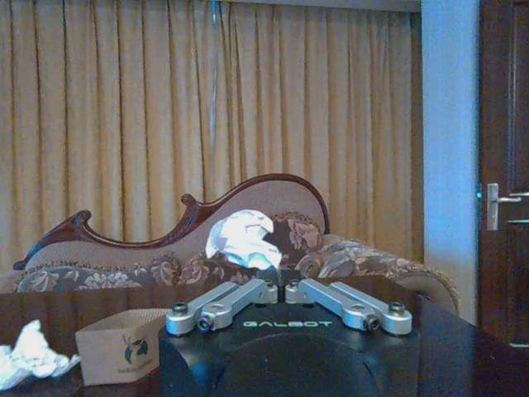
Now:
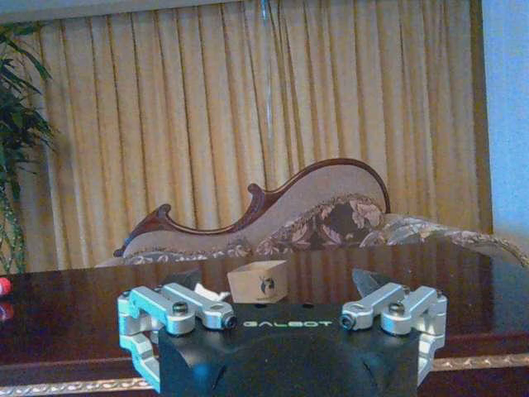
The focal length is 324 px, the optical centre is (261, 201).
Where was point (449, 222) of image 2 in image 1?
[384, 247]
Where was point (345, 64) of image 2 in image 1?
[293, 78]
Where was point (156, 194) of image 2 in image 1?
[79, 198]
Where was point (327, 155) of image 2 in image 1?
[270, 170]
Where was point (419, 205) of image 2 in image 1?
[357, 227]
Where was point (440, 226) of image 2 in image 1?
[376, 251]
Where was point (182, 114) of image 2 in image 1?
[115, 112]
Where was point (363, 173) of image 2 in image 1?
[303, 190]
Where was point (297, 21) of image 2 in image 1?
[248, 29]
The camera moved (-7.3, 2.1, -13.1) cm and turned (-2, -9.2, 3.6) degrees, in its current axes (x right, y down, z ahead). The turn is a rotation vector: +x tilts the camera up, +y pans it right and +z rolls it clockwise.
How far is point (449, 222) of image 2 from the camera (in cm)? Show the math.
In image 1: (384, 247)
Lens distortion: small
With the camera's turn undone = (384, 247) rotated by (2, 9.2, -3.6) degrees = (450, 229)
Parallax in y = 229 - 222 = 7 px, too small to triangulate
Depth ≈ 247.7 cm
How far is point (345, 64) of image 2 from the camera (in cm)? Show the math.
In image 1: (293, 78)
Lens distortion: small
With the camera's turn undone = (293, 78) rotated by (2, 9.2, -3.6) degrees = (339, 58)
Parallax in x = 339 - 345 = -6 px, too small to triangulate
Depth ≈ 245.2 cm
